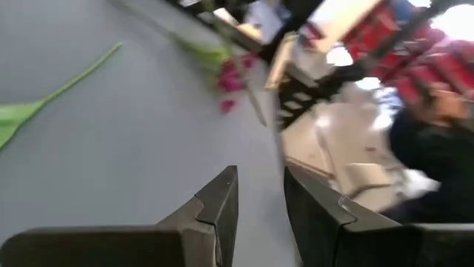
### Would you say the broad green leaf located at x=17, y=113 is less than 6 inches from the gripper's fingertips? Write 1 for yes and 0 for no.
0

